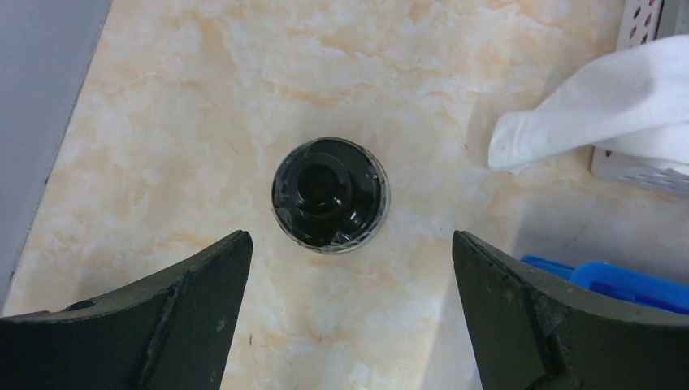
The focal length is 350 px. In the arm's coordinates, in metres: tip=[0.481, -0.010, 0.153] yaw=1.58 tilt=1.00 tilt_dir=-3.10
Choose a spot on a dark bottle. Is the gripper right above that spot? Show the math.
Dark bottle: at (331, 191)
Where the gripper would land: (352, 240)
Error right in the picture ~ -0.007 m
Error up in the picture ~ 0.020 m
Picture right, in the arm's axes = (cos(yaw), sin(yaw)) = (cos(1.58), sin(1.58)) = (-0.009, 1.000)
Picture up, in the arm's axes = (-sin(yaw), cos(yaw)) = (-1.000, -0.009)
Move = error right * picture right + error up * picture up = -0.007 * (-0.009, 1.000) + 0.020 * (-1.000, -0.009) = (-0.020, -0.007) m
Goal = tip + move = (0.481, -0.010) + (-0.020, -0.007) = (0.461, -0.017) m
Distance to move = sqrt((-0.020)**2 + (-0.007)**2) = 0.021 m
Lined up (within 0.02 m)? 0.021 >= 0.02, so no
